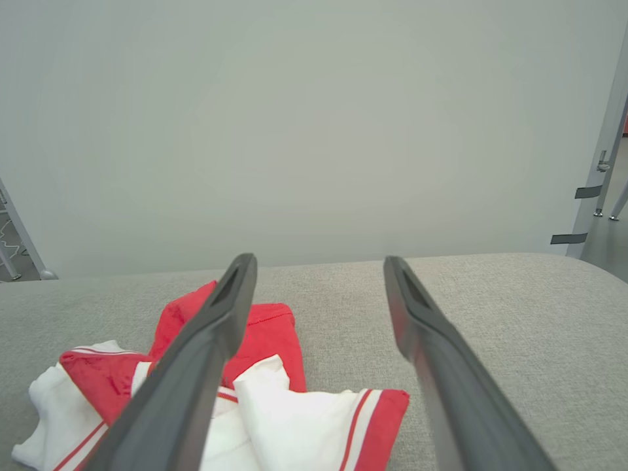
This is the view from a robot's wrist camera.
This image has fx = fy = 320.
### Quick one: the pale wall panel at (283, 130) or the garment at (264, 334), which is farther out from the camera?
The pale wall panel.

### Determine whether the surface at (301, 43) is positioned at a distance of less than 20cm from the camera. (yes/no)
No

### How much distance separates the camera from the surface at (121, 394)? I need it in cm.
Roughly 20.9cm from the viewpoint.

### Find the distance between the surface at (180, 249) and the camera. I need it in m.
Estimated at 0.690m.

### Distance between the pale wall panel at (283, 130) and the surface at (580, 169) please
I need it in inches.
~20.4in

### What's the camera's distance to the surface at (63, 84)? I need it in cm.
Maybe 55.3cm.

